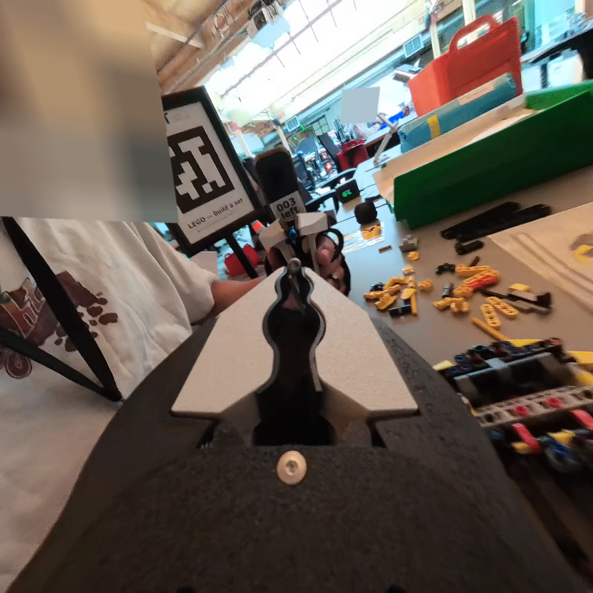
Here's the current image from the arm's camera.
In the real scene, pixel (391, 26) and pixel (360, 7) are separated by 63.1 cm, point to point.
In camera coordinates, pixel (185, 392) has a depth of 6.8 cm.
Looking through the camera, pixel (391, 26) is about 451.1 cm away.
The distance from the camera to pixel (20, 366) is 20.9 cm.
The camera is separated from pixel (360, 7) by 437.6 cm.
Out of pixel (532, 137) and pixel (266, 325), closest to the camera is pixel (266, 325).
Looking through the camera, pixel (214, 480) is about 4.8 cm away.
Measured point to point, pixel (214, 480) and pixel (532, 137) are 53.2 cm apart.
